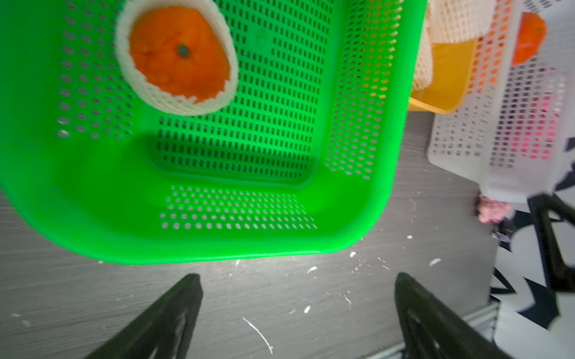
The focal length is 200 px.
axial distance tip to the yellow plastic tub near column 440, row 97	253 millimeters.
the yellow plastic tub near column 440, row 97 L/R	Right.
